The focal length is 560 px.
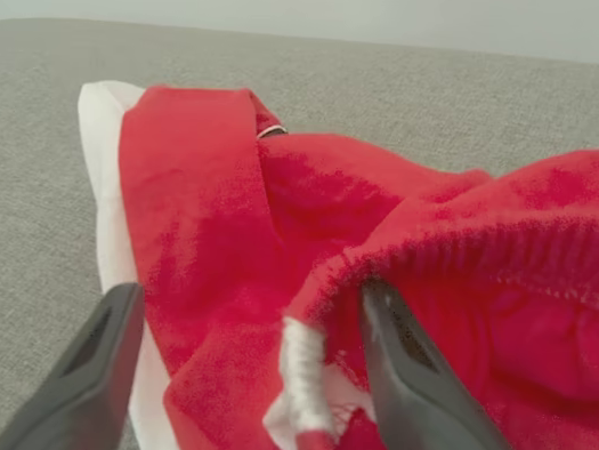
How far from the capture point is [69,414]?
0.252 ft

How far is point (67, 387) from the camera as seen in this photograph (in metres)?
0.081

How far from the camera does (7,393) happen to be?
0.496 feet

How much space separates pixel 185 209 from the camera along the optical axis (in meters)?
0.141

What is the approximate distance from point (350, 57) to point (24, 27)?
0.965 feet

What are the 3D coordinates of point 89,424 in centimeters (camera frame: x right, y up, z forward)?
(-3.1, -3.0, 8.0)

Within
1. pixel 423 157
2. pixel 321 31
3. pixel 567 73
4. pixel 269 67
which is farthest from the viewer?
pixel 321 31

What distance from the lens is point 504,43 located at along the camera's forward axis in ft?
1.463

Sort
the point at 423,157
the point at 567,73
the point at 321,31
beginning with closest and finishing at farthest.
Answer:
the point at 423,157
the point at 567,73
the point at 321,31

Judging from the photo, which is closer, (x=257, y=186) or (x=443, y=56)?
(x=257, y=186)

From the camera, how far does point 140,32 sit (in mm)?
380

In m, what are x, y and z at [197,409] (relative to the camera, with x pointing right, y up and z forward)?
(-0.022, -0.040, 0.116)

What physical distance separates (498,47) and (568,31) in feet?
0.162

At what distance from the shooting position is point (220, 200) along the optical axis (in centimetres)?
14.0

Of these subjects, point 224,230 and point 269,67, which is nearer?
point 224,230

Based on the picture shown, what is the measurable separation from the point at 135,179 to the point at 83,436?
3.24 inches

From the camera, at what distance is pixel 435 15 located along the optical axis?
45.7 centimetres

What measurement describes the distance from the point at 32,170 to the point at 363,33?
1.090 feet

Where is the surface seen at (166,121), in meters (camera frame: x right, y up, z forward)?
(-0.036, 0.028, 0.153)

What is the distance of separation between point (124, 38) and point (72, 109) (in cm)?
10.8

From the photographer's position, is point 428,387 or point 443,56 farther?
point 443,56

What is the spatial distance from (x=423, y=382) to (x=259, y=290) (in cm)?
6.5

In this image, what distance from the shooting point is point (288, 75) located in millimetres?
285
